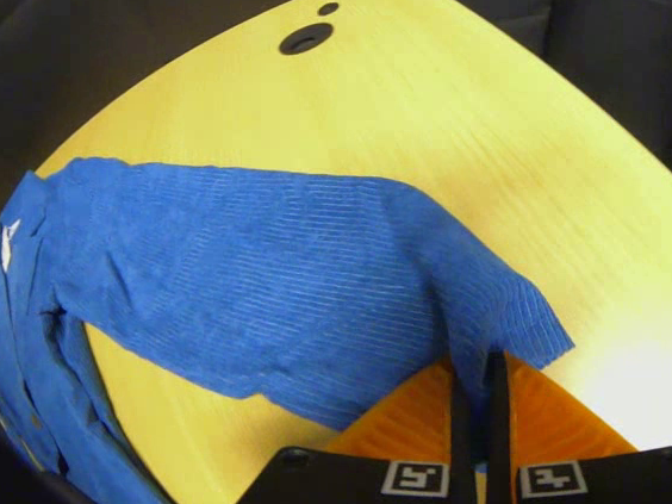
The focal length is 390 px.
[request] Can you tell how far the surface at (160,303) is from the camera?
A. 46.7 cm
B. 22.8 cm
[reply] B
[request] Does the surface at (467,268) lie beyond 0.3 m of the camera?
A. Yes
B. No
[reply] B
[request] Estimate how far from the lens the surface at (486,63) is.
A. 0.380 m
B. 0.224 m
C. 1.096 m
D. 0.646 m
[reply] B
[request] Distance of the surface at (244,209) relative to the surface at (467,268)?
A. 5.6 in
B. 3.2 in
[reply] A
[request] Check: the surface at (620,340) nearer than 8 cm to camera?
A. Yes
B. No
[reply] B
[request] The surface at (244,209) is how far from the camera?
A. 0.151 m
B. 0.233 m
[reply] B
